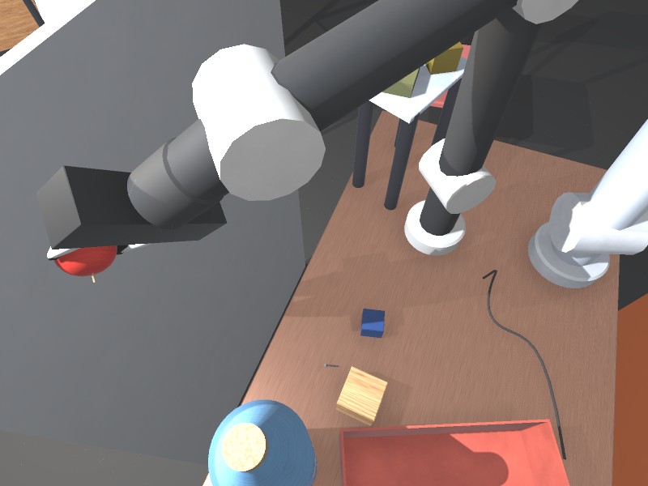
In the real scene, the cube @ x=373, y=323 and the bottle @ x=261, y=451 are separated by 14.0 inches, point to point.
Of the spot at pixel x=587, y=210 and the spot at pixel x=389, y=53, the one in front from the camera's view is the spot at pixel x=389, y=53.
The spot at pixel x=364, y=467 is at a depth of 21.2 inches.
